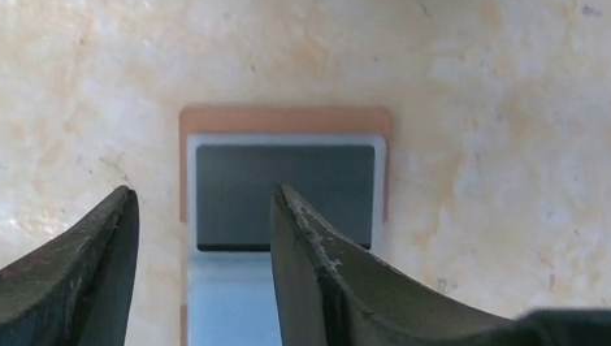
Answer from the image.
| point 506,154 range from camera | 29.9 cm |
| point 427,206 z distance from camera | 29.8 cm |
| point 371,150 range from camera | 27.7 cm |
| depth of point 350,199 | 28.0 cm |
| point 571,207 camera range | 30.8 cm |
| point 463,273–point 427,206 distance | 4.0 cm |
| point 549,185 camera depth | 30.5 cm |
